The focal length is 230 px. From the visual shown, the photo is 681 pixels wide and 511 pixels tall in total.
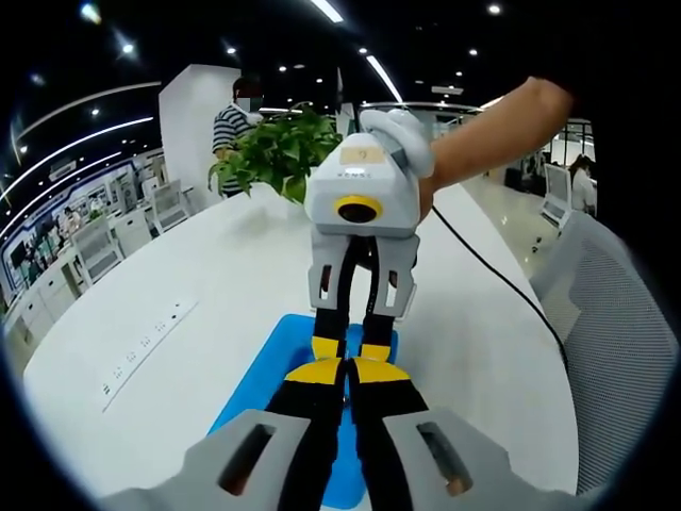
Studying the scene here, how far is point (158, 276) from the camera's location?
42.3 cm

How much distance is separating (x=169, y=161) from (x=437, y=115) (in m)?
6.121

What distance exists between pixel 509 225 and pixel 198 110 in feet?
14.652

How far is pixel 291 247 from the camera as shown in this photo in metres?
0.490

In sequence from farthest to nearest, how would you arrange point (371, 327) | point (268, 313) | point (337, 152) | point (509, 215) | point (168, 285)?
point (509, 215) → point (168, 285) → point (268, 313) → point (371, 327) → point (337, 152)

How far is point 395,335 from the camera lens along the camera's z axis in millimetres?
197

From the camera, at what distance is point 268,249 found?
1.611 feet

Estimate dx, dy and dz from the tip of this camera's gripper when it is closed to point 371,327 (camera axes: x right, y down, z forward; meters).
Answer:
(0.015, -0.009, 0.039)

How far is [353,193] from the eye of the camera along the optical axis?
11.8 centimetres

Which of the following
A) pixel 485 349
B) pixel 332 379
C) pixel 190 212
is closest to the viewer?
pixel 332 379

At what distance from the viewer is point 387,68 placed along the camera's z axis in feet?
11.311

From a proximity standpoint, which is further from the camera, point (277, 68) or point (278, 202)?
point (277, 68)

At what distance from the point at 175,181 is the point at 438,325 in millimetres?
2904

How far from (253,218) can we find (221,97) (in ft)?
10.008

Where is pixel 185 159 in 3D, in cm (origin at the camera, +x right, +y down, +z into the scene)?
(-217.8, -133.7, 228.0)

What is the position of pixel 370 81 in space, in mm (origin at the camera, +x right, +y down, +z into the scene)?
(579, -4067, 4025)

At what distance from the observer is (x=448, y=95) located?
4.255m

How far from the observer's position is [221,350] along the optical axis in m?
0.247

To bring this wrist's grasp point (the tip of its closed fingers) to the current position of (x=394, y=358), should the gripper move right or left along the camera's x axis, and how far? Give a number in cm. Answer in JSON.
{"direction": "right", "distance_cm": 4.1}

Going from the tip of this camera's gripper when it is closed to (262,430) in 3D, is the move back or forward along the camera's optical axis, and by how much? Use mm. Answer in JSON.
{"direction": "back", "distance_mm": 67}

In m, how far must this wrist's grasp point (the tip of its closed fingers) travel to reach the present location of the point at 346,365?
0.004

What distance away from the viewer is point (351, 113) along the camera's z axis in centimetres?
165.8

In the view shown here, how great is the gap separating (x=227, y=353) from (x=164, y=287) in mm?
288

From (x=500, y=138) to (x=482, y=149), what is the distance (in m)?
0.024

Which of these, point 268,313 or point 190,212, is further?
point 190,212

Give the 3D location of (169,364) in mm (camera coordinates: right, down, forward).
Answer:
(-244, 149, 214)
